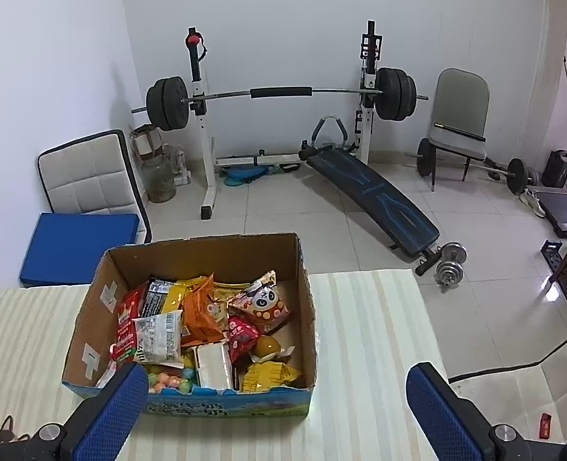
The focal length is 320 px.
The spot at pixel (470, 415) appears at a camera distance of 69 millimeters.
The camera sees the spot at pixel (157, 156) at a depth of 1916 millimeters.
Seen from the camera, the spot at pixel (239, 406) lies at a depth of 337 millimeters.
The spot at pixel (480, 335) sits 1203 millimeters from the camera.
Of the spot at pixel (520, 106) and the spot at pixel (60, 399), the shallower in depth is the spot at pixel (60, 399).
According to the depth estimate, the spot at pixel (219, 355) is 405 millimeters from the camera.
